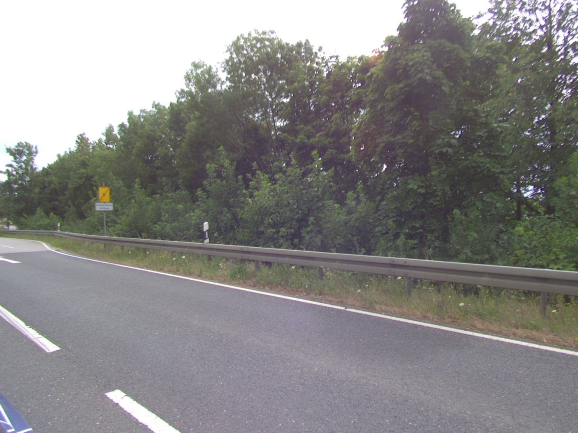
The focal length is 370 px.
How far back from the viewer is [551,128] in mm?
12128

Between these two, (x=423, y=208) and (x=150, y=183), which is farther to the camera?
(x=150, y=183)

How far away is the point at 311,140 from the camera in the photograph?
53.4 ft

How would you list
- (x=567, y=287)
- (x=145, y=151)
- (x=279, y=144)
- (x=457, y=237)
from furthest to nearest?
(x=145, y=151), (x=279, y=144), (x=457, y=237), (x=567, y=287)

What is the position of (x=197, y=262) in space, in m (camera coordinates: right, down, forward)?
(-2.65, 1.29, 10.70)

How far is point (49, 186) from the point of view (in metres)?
53.0

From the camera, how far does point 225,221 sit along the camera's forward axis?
1321 cm

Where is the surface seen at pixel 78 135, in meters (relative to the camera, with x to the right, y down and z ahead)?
(-27.74, -10.45, 48.90)

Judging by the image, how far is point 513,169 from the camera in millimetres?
7757

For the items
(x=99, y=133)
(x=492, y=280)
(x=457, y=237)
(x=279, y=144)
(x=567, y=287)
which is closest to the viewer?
(x=567, y=287)

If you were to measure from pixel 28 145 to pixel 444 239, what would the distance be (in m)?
53.0

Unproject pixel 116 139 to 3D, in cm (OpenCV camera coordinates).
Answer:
(-1789, -778, 3832)

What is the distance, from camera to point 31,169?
4620cm

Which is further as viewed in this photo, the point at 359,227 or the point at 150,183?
the point at 150,183

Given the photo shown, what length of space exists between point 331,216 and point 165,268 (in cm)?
495

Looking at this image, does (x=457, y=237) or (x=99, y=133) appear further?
(x=99, y=133)

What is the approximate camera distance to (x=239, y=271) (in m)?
8.95

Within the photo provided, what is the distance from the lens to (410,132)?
8.11 metres

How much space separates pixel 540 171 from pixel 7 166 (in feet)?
176

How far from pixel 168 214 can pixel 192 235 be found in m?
3.14

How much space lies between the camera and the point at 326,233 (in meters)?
10.6

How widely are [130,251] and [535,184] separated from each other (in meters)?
13.6

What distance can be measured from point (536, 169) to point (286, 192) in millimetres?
7521
